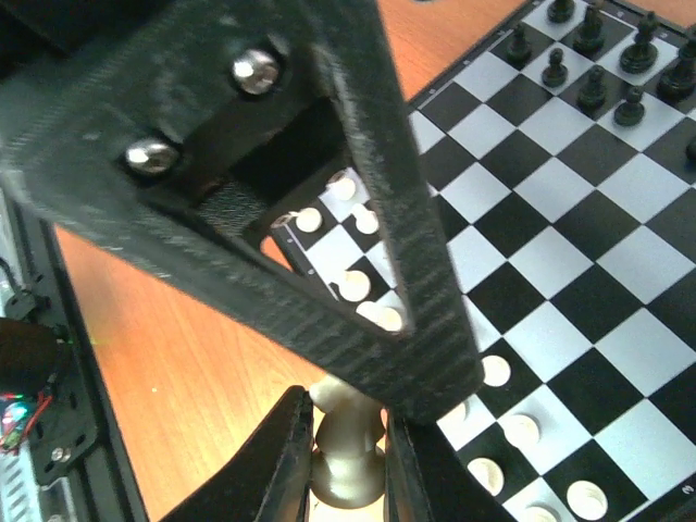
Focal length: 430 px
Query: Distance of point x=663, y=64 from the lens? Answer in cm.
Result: About 25.1 cm.
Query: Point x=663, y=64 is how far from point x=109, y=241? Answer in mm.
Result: 314 mm or so.
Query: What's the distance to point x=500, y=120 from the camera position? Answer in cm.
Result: I'd say 27.9 cm.
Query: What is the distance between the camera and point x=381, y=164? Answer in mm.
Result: Point x=381, y=164 sits about 64 mm away.
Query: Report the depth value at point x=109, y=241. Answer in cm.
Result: Around 6.0 cm.
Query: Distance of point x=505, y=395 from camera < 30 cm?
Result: yes
